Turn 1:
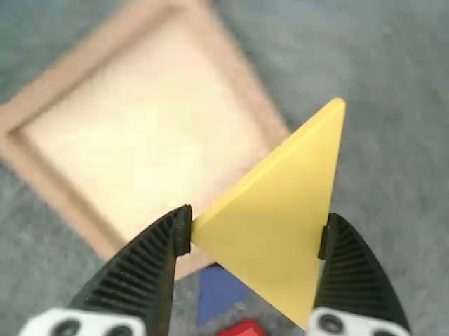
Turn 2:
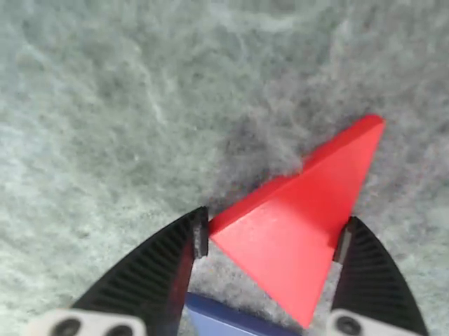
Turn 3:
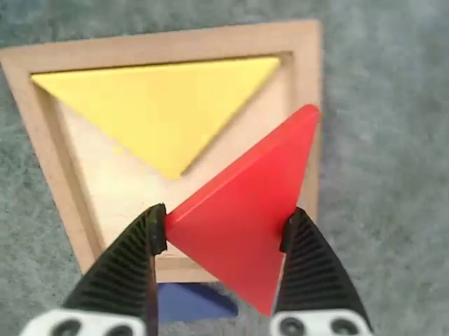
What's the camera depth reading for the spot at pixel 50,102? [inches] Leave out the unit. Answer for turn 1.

6.0

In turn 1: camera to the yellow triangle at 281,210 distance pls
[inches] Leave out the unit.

4.6

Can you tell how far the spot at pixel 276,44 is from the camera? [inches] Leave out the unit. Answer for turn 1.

5.9

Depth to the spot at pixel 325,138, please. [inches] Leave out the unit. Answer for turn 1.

4.2

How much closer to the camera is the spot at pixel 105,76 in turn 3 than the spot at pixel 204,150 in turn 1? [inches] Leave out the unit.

1.5

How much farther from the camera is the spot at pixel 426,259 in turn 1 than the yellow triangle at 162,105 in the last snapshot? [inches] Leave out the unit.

2.5

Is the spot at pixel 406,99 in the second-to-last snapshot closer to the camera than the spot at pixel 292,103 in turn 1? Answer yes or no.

Yes

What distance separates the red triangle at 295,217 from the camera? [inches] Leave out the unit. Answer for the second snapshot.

4.2

